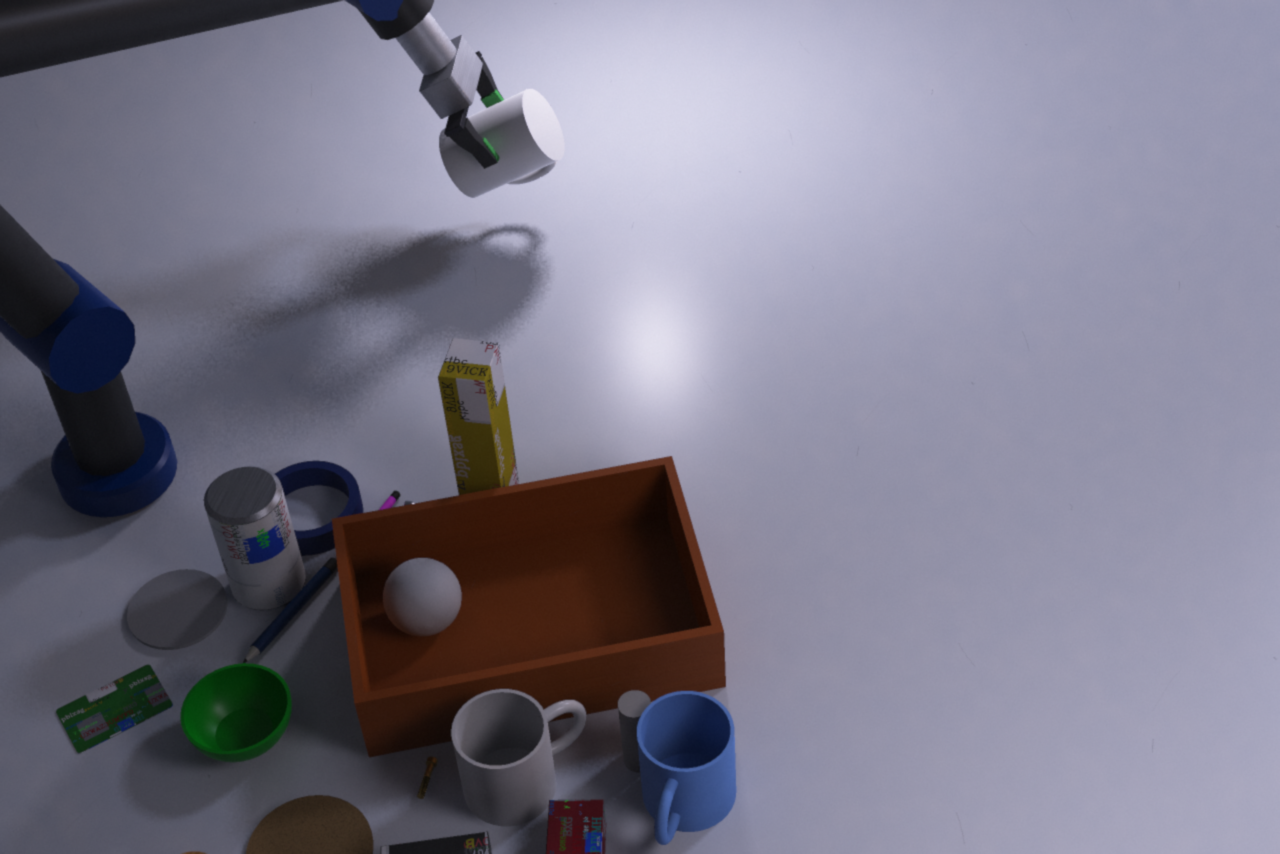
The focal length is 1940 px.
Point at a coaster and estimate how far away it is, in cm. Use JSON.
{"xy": [177, 609], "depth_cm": 170.4}
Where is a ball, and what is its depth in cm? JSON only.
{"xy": [422, 597], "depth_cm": 162.5}
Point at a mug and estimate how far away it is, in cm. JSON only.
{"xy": [504, 741], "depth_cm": 157.7}
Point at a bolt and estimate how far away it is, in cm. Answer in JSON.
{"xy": [427, 776], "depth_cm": 156.5}
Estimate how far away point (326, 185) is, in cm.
211.3
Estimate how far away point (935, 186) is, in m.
2.057
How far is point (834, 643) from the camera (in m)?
1.645
